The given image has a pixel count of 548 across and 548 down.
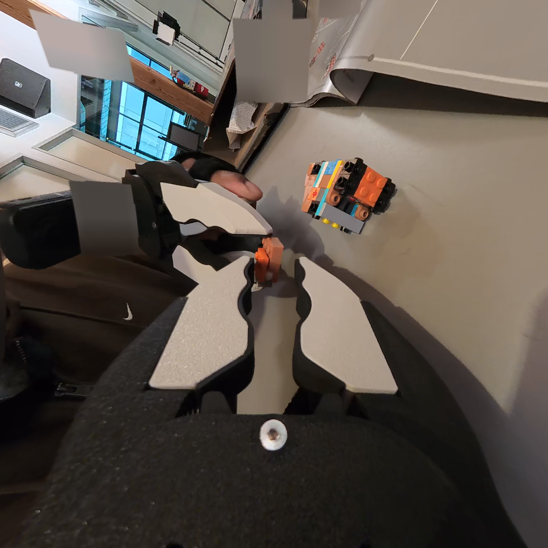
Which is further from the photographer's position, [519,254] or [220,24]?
[220,24]

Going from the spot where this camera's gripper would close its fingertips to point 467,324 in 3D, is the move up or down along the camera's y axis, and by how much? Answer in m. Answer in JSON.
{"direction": "down", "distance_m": 0.028}

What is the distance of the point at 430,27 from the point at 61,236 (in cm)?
24.5

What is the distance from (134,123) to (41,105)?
5.543 ft

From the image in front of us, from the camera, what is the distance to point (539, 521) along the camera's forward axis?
0.211 feet

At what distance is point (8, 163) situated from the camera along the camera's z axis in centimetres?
228.9

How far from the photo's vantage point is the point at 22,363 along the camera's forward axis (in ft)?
0.66

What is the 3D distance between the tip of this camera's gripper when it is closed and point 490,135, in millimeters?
115

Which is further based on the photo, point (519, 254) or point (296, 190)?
point (296, 190)

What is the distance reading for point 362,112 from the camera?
17.7cm

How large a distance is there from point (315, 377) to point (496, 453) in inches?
2.57

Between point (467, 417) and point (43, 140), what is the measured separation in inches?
169.69

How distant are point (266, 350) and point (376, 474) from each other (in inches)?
6.94

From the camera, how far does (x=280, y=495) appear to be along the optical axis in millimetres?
42

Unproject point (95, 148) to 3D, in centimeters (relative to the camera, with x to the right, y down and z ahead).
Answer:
(-262.6, -184.7, 337.7)

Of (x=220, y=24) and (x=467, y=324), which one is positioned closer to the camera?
(x=467, y=324)

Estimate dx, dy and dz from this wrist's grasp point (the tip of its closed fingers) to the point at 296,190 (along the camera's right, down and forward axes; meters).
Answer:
(0.024, -0.080, 0.097)

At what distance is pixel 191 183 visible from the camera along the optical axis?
149 mm

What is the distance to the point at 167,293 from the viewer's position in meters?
0.36

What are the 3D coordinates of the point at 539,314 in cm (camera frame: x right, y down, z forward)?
(8.5, 1.3, 7.4)

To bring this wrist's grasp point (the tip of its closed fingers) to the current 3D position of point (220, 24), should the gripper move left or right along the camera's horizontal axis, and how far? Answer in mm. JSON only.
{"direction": "left", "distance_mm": 1121}

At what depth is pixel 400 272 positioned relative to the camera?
11.8 centimetres

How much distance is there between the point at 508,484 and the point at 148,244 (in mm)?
247

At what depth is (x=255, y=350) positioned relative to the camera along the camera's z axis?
232 mm

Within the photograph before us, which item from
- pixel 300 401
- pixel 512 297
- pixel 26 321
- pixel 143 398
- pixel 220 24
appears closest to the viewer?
pixel 143 398

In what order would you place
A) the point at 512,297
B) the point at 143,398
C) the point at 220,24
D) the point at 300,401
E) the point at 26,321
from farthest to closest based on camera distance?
the point at 220,24, the point at 26,321, the point at 300,401, the point at 512,297, the point at 143,398

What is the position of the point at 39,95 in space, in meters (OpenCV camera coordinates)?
(-3.066, -2.336, 3.003)
